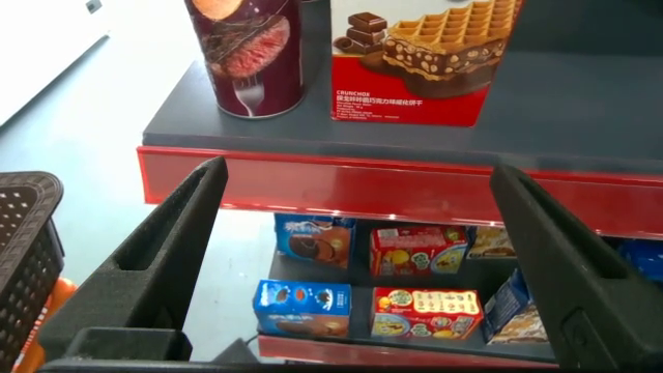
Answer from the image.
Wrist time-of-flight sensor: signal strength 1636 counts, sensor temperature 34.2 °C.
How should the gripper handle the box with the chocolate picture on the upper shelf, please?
Grip its sides gently, without crushing
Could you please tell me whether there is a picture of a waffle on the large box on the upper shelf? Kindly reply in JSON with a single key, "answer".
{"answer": "yes"}
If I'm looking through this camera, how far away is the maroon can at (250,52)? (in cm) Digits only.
20.4
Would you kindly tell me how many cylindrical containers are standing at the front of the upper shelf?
There is one cylindrical container at the front of the upper shelf.
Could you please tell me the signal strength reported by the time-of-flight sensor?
1636 counts
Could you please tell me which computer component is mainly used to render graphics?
The graphics card (GPU)
